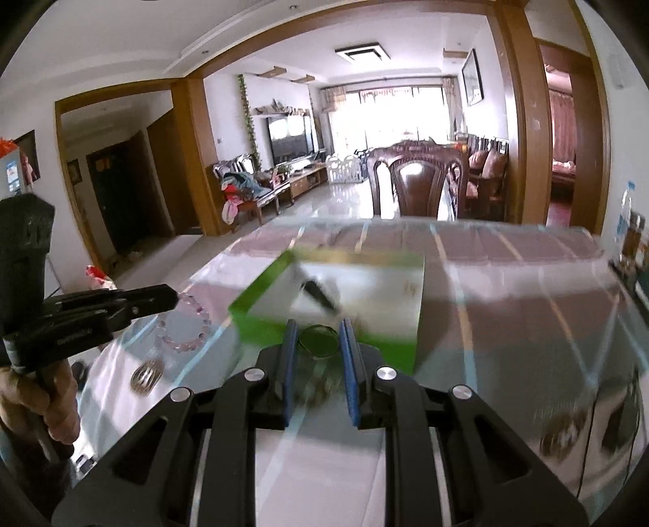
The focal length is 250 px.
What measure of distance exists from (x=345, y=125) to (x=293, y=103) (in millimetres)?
1483

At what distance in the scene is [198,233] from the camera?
11.805 feet

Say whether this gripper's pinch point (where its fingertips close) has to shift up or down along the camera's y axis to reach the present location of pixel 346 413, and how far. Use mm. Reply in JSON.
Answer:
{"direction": "down", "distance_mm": 141}

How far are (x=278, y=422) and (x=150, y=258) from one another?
3981 millimetres

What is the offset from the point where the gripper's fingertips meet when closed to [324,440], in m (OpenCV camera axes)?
(0.003, 0.162, 0.101)

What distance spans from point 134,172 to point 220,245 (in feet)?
8.62

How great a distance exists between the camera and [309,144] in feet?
16.98

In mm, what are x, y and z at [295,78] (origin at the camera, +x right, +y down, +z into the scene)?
(-520, -3863, 4127)

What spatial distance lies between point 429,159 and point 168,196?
158.41 inches

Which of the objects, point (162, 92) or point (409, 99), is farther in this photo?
point (409, 99)

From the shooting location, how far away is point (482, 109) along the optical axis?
8.315 ft

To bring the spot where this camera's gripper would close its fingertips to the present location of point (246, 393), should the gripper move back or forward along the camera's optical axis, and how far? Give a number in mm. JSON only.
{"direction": "back", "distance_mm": 61}

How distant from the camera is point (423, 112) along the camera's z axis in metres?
4.59

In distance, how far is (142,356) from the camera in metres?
0.37

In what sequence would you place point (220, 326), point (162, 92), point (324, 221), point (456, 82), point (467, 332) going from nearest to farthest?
point (467, 332) < point (220, 326) < point (324, 221) < point (162, 92) < point (456, 82)

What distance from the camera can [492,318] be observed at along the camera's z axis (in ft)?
1.09

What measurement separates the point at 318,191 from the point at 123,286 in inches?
145.55

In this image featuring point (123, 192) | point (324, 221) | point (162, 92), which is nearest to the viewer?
point (324, 221)

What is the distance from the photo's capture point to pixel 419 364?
0.30 metres

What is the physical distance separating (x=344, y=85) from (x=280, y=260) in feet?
20.14

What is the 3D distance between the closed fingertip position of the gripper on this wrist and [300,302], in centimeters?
34.0

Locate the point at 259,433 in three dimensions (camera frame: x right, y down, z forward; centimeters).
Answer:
(-7.4, 20.5, 24.4)

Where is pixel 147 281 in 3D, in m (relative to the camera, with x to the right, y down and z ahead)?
(-2.070, 0.216, 2.458)

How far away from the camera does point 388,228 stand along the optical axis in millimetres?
689

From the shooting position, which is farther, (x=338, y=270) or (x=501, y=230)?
(x=501, y=230)

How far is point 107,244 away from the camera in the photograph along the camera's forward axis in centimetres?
325.7

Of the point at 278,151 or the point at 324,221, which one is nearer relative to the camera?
the point at 324,221
